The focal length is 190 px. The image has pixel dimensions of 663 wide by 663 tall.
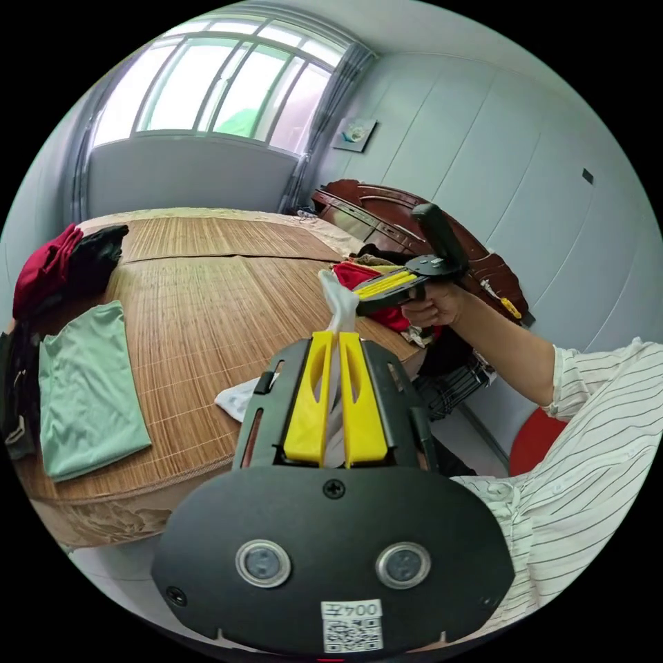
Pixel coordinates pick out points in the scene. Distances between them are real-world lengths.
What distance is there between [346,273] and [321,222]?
4.743 feet

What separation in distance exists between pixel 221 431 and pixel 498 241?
2.090m

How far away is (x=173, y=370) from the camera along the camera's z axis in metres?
0.377

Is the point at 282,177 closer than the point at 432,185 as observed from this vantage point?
No

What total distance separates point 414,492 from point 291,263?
1148mm

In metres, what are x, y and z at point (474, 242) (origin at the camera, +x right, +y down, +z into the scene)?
(1.199, -0.809, 1.297)

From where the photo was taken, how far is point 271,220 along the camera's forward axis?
62.75 inches

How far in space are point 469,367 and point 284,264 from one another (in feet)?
4.514

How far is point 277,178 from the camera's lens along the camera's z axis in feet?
6.943

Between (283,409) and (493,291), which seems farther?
(493,291)

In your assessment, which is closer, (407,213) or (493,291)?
(493,291)

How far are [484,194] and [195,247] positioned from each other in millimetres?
2206

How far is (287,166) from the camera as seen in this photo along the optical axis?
81.07 inches

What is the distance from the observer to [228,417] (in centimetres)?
36.9

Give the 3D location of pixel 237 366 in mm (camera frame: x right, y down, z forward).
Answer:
(-259, 77, 473)

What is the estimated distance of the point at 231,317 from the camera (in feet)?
1.932

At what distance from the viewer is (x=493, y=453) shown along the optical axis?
1.415 m

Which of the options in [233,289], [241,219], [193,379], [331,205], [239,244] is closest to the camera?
[193,379]

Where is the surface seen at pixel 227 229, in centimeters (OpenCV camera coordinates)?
(-74.1, -73.9, 110.1)

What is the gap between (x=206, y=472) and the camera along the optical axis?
26.6cm

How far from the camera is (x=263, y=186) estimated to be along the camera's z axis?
2.084 metres

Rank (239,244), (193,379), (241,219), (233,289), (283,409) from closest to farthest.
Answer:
(283,409), (193,379), (233,289), (239,244), (241,219)

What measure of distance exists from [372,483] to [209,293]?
0.771 m
